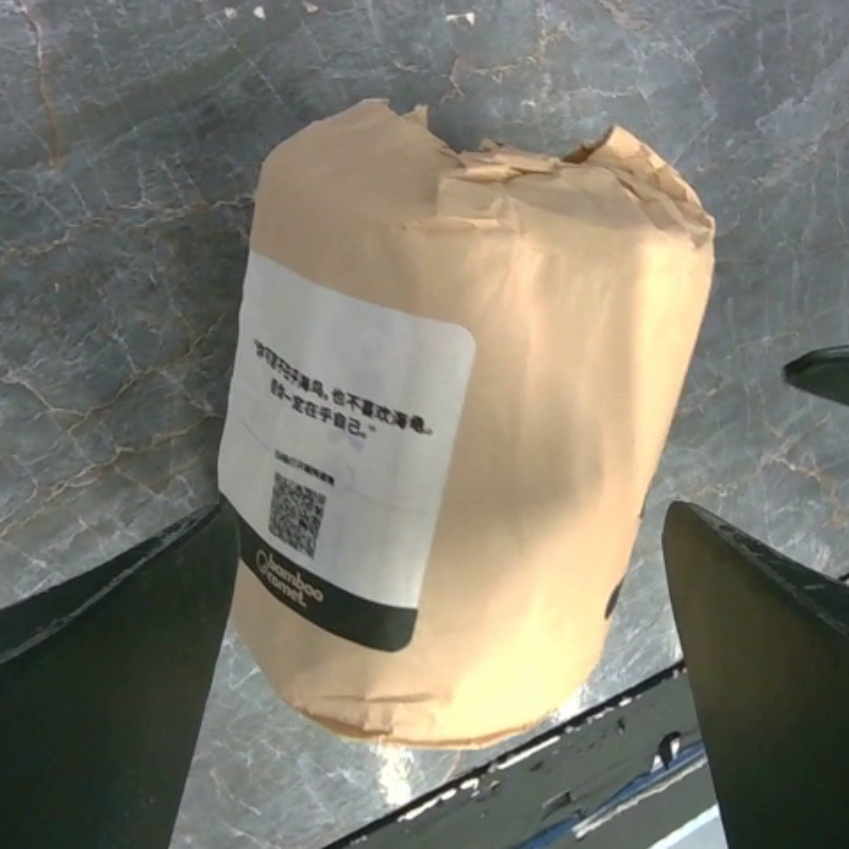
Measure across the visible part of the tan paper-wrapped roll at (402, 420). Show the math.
True size ~ 9.4 cm
Edge pixels: (230, 397), (659, 456)
Size in the image = sqrt((659 - 230)**2 + (456 - 397)**2) = 433 px
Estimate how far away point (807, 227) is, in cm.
31.6
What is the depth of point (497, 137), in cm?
23.4
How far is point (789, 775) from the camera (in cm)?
9.3
